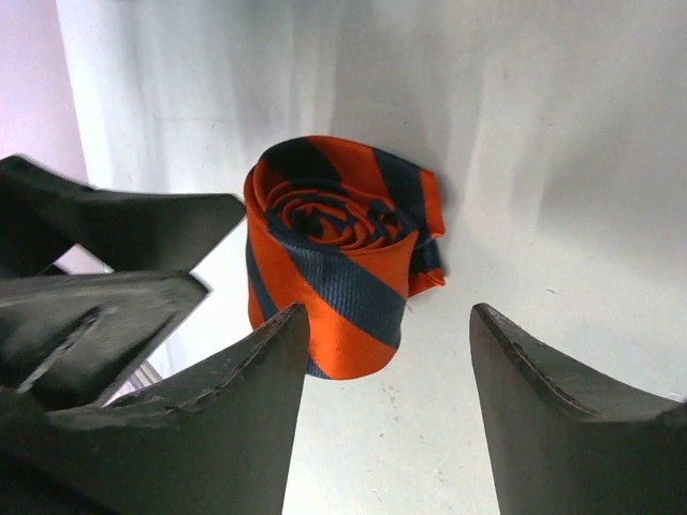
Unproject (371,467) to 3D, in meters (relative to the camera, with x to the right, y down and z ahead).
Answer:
(0.017, 0.121, 0.266)

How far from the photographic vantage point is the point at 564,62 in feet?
0.44

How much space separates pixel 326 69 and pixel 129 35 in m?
0.27

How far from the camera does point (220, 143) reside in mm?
319

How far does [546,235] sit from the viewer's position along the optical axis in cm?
15.1

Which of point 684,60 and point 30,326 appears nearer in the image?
point 684,60

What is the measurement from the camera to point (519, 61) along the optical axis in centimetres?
14.5

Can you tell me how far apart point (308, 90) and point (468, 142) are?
0.10 meters

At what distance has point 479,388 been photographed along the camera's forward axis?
5.11 inches

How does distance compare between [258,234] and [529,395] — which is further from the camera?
[258,234]

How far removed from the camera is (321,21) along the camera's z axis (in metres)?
0.21

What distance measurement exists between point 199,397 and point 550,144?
4.95 inches

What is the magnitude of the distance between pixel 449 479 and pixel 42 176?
250 millimetres

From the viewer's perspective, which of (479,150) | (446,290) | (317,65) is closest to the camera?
(479,150)

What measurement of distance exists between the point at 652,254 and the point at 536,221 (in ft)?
0.12

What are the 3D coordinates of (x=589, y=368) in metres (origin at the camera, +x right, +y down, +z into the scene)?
(0.049, 0.022, 0.087)

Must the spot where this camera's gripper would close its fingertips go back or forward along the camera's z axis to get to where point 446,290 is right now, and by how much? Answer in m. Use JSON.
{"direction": "forward", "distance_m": 0.043}

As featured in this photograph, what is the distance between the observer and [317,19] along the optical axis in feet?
0.71

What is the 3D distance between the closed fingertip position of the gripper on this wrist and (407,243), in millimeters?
30

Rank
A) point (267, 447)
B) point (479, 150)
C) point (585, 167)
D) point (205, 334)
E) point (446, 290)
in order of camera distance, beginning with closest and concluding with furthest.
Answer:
point (267, 447) < point (585, 167) < point (479, 150) < point (446, 290) < point (205, 334)

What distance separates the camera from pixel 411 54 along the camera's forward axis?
179mm

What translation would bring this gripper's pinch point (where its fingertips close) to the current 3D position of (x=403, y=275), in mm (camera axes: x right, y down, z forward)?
(8, -12, 21)

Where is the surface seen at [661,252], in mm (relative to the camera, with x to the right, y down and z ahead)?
(92, -1, 124)

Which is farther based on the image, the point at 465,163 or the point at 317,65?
the point at 317,65

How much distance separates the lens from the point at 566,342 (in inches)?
6.05

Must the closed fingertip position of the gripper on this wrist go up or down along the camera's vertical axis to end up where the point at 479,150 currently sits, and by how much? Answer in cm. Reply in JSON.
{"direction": "up", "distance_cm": 5.7}

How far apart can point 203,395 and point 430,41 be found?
5.83 inches
